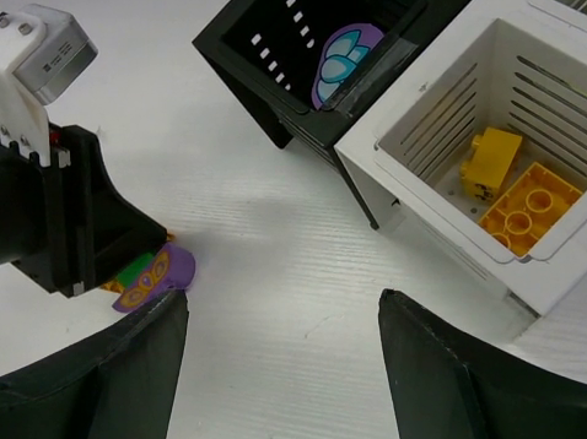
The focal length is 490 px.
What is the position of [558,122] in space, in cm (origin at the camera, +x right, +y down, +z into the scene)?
(12.6, -4.6, 23.3)

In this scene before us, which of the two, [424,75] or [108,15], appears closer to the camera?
[424,75]

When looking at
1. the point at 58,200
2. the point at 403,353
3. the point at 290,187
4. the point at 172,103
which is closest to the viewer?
the point at 403,353

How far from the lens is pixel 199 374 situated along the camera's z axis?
1.107 ft

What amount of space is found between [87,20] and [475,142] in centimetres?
42.3

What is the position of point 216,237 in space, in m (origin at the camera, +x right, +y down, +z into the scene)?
(-0.059, 0.014, 0.368)

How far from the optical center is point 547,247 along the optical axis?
17.3 centimetres

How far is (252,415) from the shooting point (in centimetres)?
31.6

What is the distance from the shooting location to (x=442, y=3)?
0.714 feet

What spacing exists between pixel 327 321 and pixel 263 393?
0.210 ft

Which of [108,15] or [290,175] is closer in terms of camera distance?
[290,175]

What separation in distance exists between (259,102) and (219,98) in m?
0.109

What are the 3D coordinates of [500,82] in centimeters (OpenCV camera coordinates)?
(10.2, -6.8, 24.2)

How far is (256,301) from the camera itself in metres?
0.341

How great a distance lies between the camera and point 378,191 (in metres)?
0.278

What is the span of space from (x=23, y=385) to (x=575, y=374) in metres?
0.282

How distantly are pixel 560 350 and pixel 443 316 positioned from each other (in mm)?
65

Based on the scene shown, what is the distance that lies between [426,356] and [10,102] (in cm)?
23.0

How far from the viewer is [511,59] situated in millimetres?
221

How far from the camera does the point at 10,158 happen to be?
0.855ft

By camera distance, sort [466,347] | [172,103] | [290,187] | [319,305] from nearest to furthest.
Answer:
[466,347] → [319,305] → [290,187] → [172,103]

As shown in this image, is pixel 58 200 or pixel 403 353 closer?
pixel 403 353

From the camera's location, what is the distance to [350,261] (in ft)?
1.076
